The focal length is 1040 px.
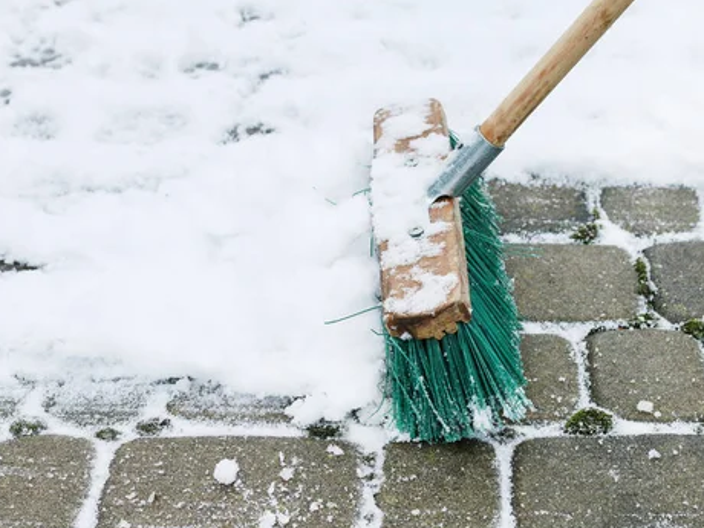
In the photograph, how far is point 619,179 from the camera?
98.6 inches

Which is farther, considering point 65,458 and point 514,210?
point 514,210

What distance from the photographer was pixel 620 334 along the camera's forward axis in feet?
7.21

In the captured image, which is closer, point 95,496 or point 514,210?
point 95,496

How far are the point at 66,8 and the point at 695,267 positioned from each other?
6.10 ft

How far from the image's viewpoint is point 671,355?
2.15 m

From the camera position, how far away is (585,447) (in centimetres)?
201

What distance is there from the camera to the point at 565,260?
7.70 feet

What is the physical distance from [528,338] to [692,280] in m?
0.40

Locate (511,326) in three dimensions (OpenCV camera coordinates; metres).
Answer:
(0.33, 0.13, 2.14)

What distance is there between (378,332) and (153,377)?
19.1 inches

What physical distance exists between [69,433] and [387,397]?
0.64 meters

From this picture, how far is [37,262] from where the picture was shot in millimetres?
2349

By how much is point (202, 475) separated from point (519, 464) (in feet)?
2.00

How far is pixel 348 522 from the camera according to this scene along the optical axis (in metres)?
1.92

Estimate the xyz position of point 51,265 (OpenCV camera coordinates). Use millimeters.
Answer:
(-680, 3, 2340)

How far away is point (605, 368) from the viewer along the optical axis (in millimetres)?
2136

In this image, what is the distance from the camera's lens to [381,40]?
2827 millimetres

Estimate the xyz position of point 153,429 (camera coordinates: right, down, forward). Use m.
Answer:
(-0.40, 0.33, 2.09)

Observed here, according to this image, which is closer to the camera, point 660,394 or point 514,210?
point 660,394

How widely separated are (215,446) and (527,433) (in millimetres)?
614
